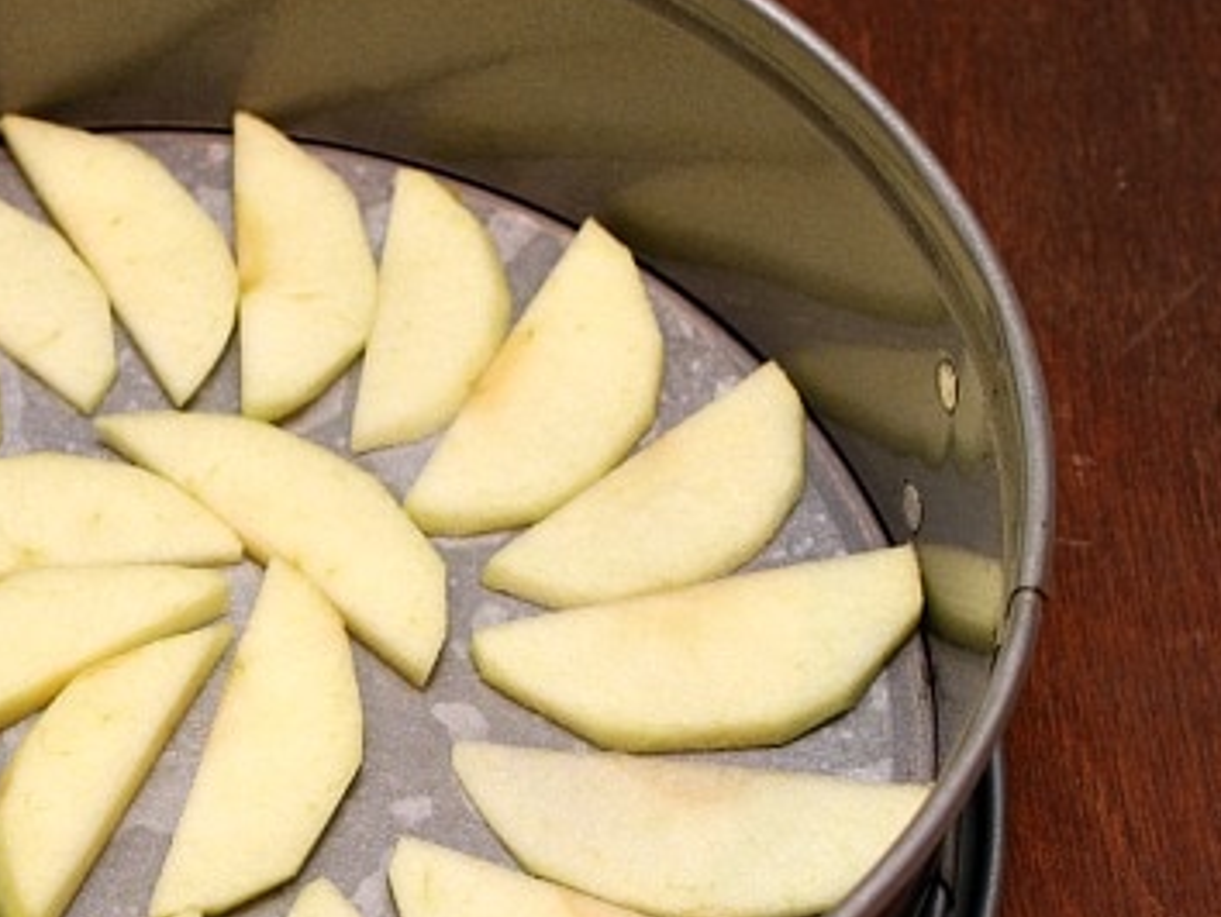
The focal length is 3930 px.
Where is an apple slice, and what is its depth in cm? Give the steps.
Pixel: (688, 829)
Edge pixels: (474, 804), (884, 853)
Size in the image = sqrt((884 - 474)^2 + (853 - 804)^2) = 413 px
Real size: about 5.9 cm
Distance from the camera = focal length * real size / size in the image = 3930 * 5.9 / 413 = 56.1 cm
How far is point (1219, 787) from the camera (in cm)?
57.9
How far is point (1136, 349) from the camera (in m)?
0.624
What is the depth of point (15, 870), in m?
0.549
